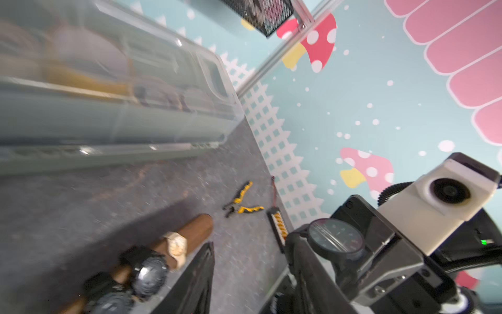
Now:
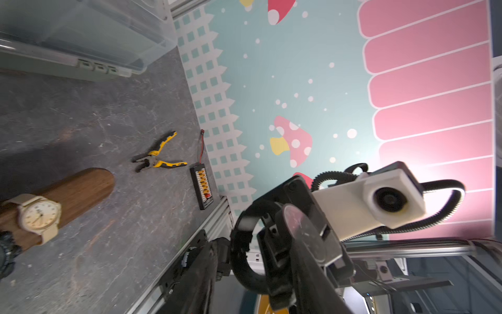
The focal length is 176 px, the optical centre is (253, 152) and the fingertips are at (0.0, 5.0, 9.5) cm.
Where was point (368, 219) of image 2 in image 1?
[442, 218]
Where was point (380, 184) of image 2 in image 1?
[429, 178]
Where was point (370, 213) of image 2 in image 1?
[436, 210]
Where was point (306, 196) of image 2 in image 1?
[365, 211]
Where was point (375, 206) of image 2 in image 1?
[437, 201]
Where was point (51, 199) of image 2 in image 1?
[181, 235]
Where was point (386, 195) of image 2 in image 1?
[444, 188]
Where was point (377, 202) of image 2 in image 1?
[438, 197]
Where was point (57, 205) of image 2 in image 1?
[184, 240]
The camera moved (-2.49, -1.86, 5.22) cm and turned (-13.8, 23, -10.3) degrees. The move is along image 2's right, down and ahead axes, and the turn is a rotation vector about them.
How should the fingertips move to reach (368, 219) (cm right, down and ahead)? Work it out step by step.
Match in image 1: (442, 218)
Lens distortion: small
With the camera's turn undone = (442, 218) rotated by (13.8, -23, 10.3) degrees = (319, 180)
Shift in x = 319 - 368 = -49 px
Pixels from centre = 319 - 253 = 66 px
Depth = (focal length * move right - pixels from centre * move ahead) / shift = (176 * (-2.49) - 66 * 5.22) / (-49) = (-438.24 - 344.52) / (-49) = -782.76 / (-49) = 16.0 cm
Right of the camera: about 10.5 cm
Down from the camera: about 5.7 cm
Offset = (right, down, depth) - fingertips = (10.5, 5.7, 16.0) - (0.0, 5.0, 9.5) = (10.5, 0.7, 6.5) cm
Between the fingers? no
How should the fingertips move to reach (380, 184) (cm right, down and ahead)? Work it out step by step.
Match in image 1: (429, 178)
Lens distortion: small
With the camera's turn undone = (429, 178) rotated by (13.8, -23, 10.3) degrees = (321, 152)
Shift in x = 321 - 380 = -59 px
Pixels from centre = 321 - 253 = 68 px
Depth = (focal length * move right - pixels from centre * move ahead) / shift = (176 * (-2.49) - 68 * 5.22) / (-59) = (-438.24 - 354.96) / (-59) = -793.2 / (-59) = 13.4 cm
Right of the camera = (x - centre x) * depth / focal length = (380 - 253) * 13.4 / 176 = 9.7 cm
Down from the camera = (y - centre y) * depth / focal length = (184 - 152) * 13.4 / 176 = 2.4 cm
Offset = (right, down, depth) - fingertips = (9.7, 2.4, 13.4) - (0.0, 5.0, 9.5) = (9.7, -2.6, 3.9) cm
Between the fingers? no
